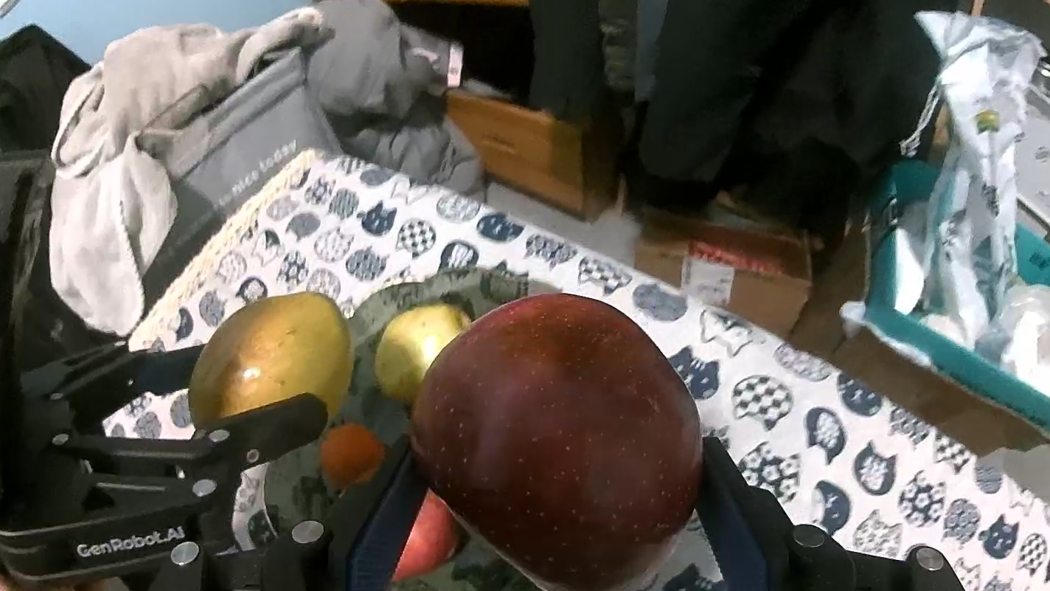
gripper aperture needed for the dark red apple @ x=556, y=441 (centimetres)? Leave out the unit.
6.0
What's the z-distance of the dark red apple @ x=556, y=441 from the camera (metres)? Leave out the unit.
0.086
